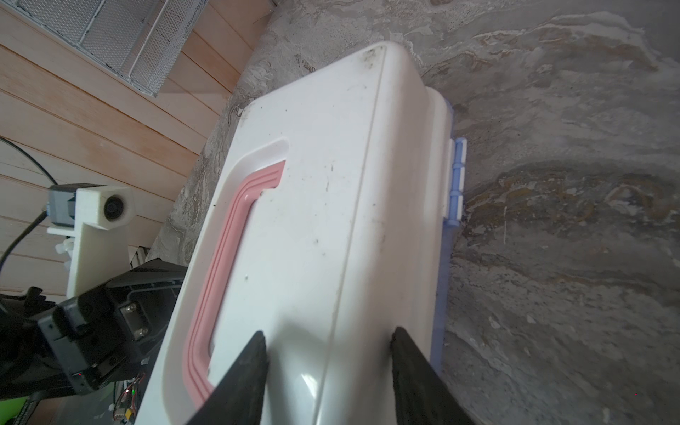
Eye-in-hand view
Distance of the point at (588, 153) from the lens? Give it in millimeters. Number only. 154
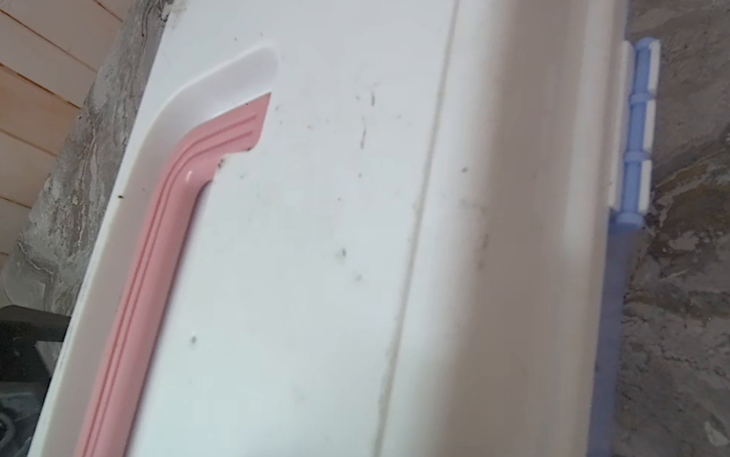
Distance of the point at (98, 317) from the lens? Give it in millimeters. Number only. 155
